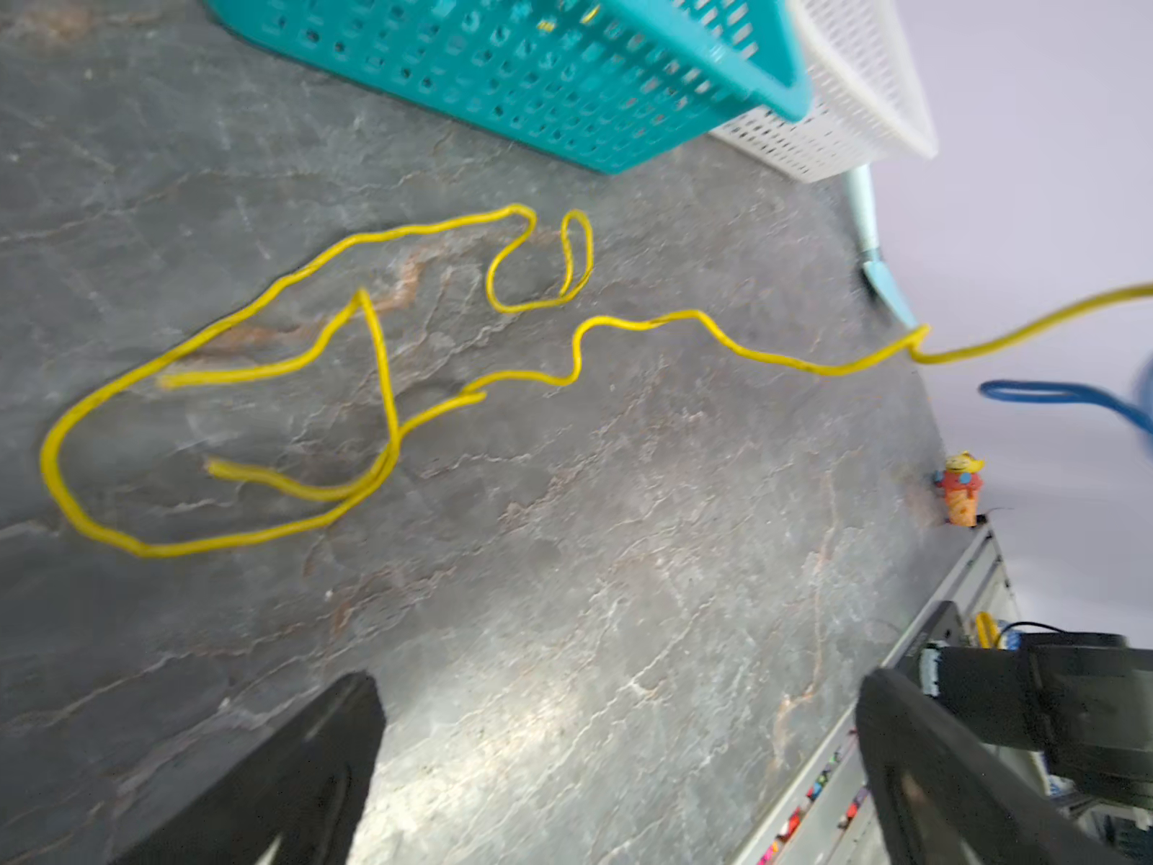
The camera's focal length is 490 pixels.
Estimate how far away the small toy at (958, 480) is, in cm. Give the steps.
Physical size ≈ 7.0 cm
Opposite edges: (951, 522), (963, 452)
Size in the image = √((963 − 951)² + (522 − 452)²) = 71 px
Distance = focal length × physical size ÷ size in the image = 490 × 7.0 ÷ 71 = 48.3 cm
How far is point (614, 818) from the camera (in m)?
0.196
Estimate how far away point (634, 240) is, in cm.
29.2
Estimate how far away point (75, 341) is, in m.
0.130
